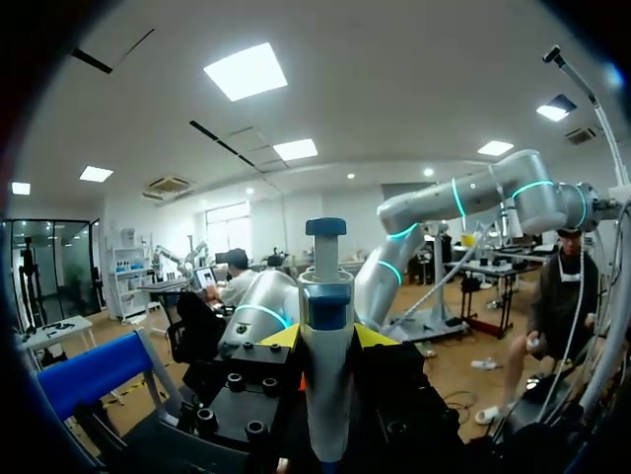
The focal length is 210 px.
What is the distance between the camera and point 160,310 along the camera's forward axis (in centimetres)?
330.7

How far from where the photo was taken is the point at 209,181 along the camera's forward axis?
362.4 cm

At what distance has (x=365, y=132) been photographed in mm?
2655

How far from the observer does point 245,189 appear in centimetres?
431.0

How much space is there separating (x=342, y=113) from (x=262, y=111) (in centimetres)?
92.4

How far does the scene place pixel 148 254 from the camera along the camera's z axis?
348.5cm

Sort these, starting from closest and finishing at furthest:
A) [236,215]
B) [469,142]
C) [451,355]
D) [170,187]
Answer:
[451,355], [469,142], [170,187], [236,215]

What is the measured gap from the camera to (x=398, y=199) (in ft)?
1.74

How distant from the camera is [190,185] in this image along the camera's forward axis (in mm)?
3535

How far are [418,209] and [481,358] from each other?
1771mm

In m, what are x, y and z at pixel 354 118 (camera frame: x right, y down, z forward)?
(0.365, -1.604, 2.262)

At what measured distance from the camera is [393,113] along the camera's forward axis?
2100 millimetres

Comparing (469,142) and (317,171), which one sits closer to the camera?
(469,142)

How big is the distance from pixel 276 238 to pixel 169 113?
4262mm

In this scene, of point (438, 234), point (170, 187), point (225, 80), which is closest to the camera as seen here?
point (225, 80)

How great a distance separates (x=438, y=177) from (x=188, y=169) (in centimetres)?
553.0

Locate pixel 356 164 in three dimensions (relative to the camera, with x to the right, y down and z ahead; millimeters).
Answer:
(580, -1539, 3674)

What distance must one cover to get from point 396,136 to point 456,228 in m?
3.69

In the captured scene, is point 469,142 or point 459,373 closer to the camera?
point 459,373

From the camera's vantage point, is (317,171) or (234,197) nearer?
(317,171)

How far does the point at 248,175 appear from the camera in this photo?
149.03 inches

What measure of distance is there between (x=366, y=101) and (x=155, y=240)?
17.040 feet

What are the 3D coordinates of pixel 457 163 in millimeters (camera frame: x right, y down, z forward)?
(2816, -1775, 3550)
